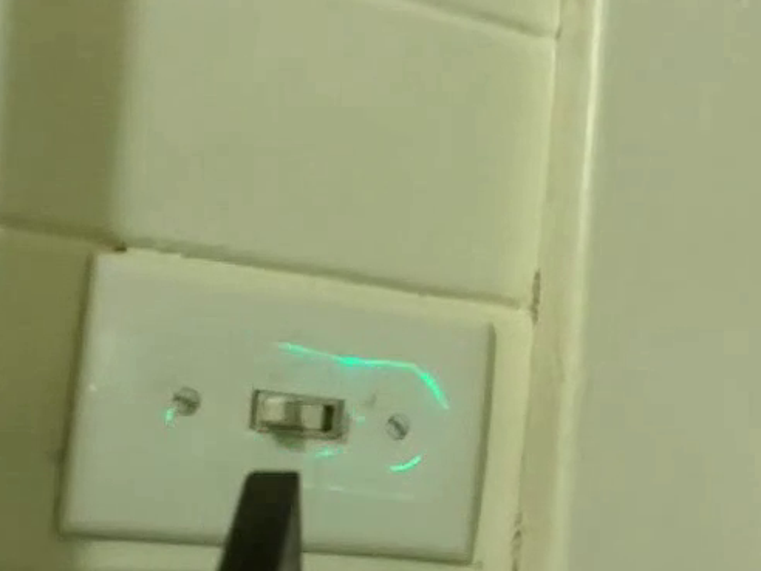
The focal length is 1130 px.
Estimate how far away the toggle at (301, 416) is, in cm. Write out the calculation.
Real span ~ 2.6 cm
Edges: (250, 410), (344, 422)
Span in the image = sqrt((344 - 250)**2 + (422 - 410)**2) = 95 px
Distance = focal length * real span / span in the image = 1130 * 2.6 / 95 = 30.9 cm
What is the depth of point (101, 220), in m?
0.286
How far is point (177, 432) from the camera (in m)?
0.290
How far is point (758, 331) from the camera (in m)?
0.355
